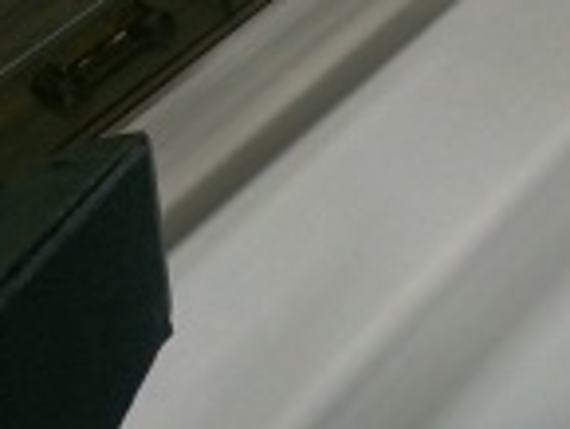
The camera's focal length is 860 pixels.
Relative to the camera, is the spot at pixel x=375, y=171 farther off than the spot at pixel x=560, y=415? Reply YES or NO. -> YES
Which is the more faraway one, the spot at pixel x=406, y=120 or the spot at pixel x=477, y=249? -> spot at pixel x=406, y=120
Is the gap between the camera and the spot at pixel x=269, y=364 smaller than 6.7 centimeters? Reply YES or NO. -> NO
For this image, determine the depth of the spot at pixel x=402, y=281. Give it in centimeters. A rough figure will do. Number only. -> 16
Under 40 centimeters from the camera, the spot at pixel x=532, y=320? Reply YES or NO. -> YES
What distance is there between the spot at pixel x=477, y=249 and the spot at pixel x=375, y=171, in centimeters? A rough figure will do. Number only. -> 3
